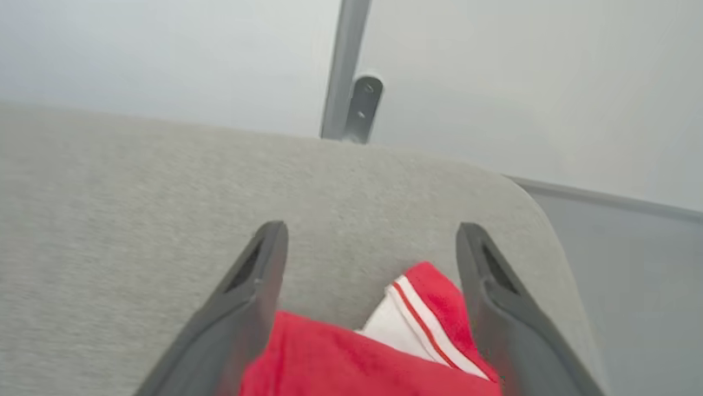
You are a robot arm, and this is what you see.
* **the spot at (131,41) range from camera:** 20 in.
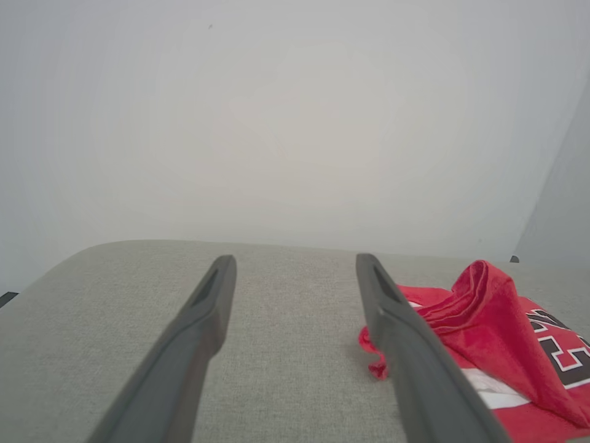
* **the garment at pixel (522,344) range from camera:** 10 in.
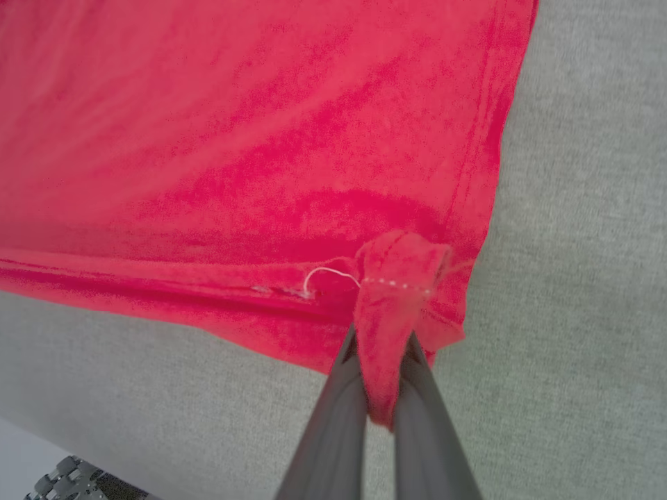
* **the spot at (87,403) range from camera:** 9 in.
